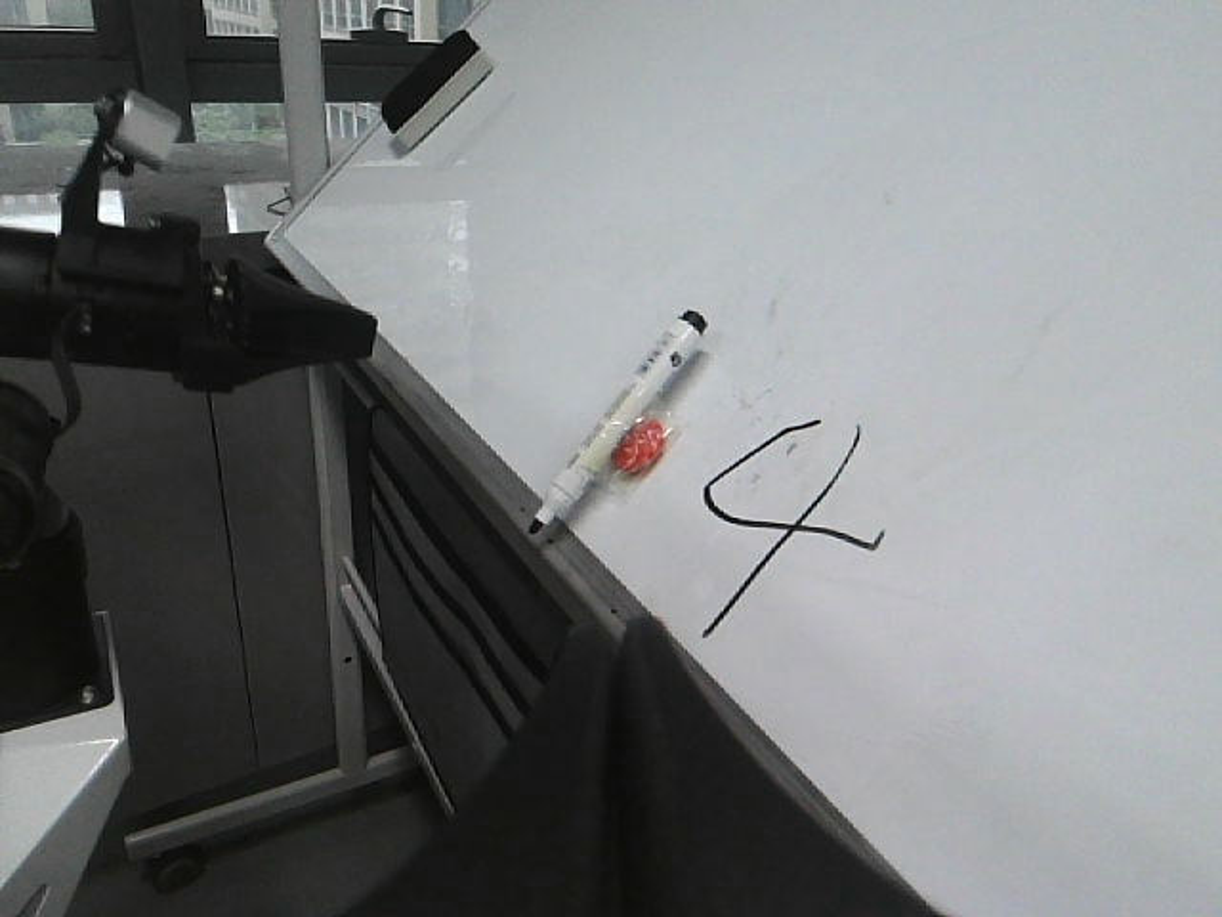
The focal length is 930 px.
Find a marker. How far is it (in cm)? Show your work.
Location: (673, 352)
Edge pixels: (536, 532), (699, 315)
Span in the image = √((699 - 536)² + (532 - 315)²) = 271 px
Actual span ≈ 13.1 cm
Distance = focal length · actual span / span in the image = 930 · 13.1 / 271 = 45.0 cm
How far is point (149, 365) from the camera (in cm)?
41.8
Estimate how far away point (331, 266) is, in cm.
80.4
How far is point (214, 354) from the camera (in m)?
0.422
